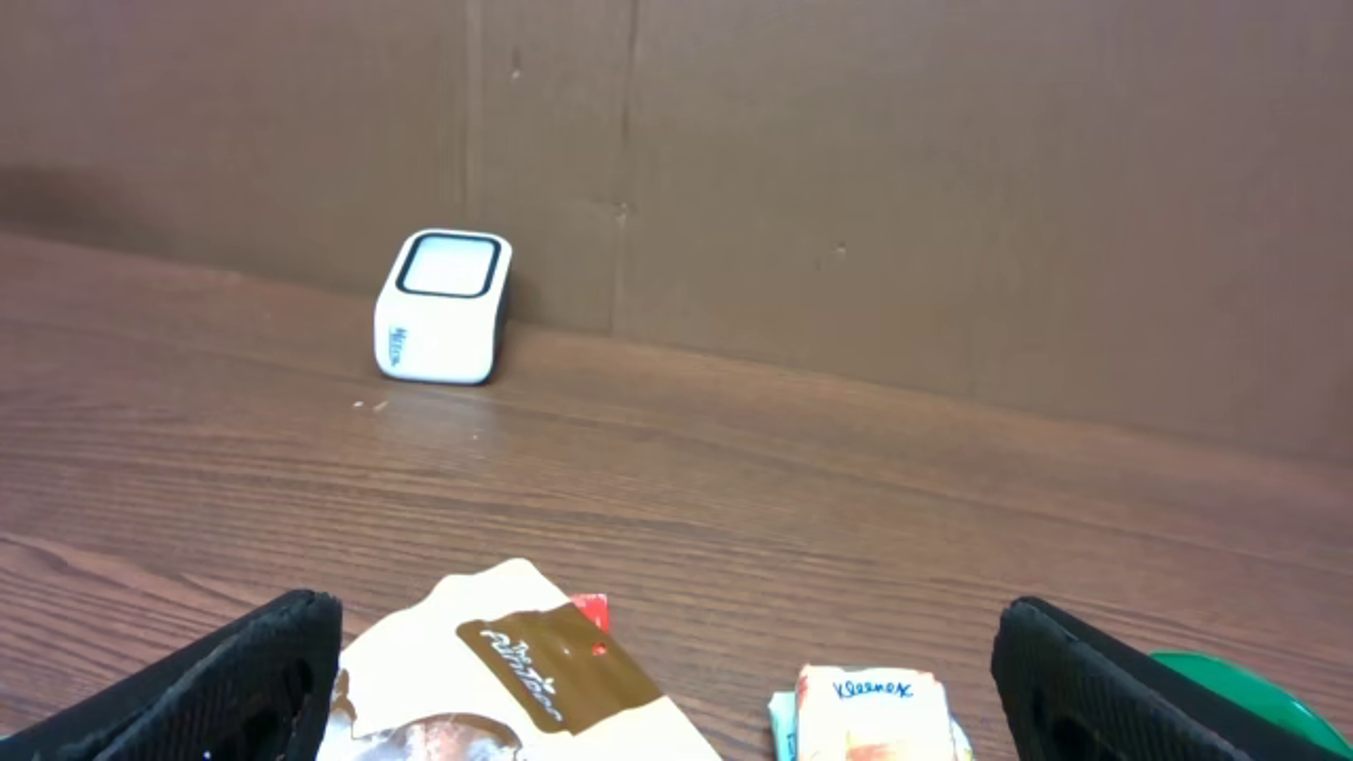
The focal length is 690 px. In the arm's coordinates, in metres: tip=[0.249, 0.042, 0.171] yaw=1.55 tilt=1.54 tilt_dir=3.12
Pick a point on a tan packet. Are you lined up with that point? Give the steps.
Tan packet: at (487, 677)
Going straight down, the gripper lands: below the image
Offset right in the image: about -0.055 m
Offset up in the image: about 0.116 m
Image right, in the arm's axes = (cos(yaw), sin(yaw)) = (cos(1.55), sin(1.55)) = (0.021, 1.000)
Image up, in the arm's axes = (-sin(yaw), cos(yaw)) = (-1.000, 0.021)
Move = offset right * image right + offset up * image up = -0.055 * (0.021, 1.000) + 0.116 * (-1.000, 0.021) = (-0.117, -0.053) m
Goal = tip + move = (0.249, 0.042) + (-0.117, -0.053) = (0.132, -0.011) m
Length of the move = sqrt((-0.117)^2 + (-0.053)^2) = 0.128 m
Lined up (within 0.02 m)? 0.128 >= 0.02, so no
